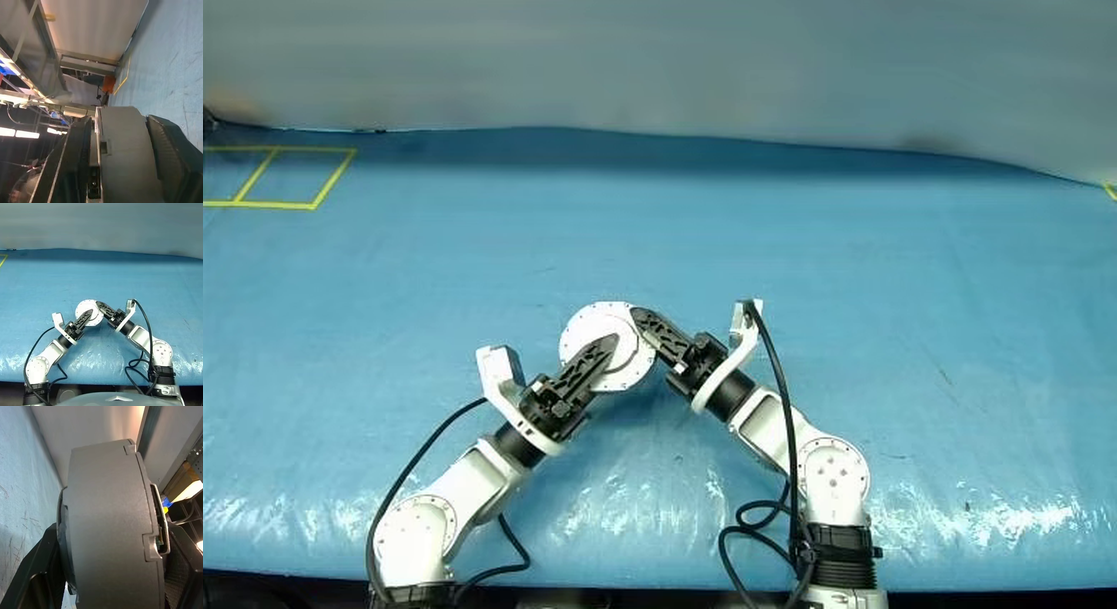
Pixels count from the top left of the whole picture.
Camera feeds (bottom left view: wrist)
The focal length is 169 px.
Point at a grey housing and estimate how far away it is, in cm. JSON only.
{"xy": [108, 524], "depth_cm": 6.3}
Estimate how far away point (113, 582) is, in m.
0.061
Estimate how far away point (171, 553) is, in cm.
7.2
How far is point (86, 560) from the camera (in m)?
0.061
